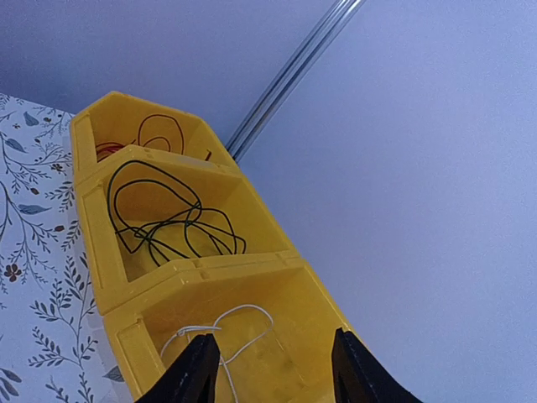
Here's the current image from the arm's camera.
To aim at the yellow bin at <122, 119>, where should the TCP go, across and up or down? (in cm)

It needs 17.9 cm to the left and 4.5 cm up.

From the tips of the fingers, how far forward along the approach axis is the yellow bin at <122, 119>? (in cm)

Looks like 25.8 cm.

